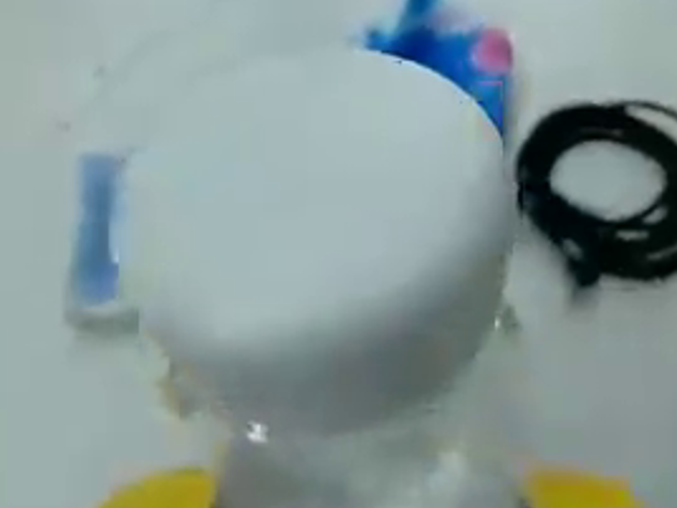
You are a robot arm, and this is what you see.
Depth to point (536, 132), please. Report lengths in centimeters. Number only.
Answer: 26.0
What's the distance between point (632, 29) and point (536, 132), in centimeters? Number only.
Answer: 16.5
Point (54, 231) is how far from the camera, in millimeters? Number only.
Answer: 287
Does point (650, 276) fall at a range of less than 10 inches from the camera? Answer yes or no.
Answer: Yes.
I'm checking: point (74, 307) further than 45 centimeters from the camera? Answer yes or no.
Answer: No.
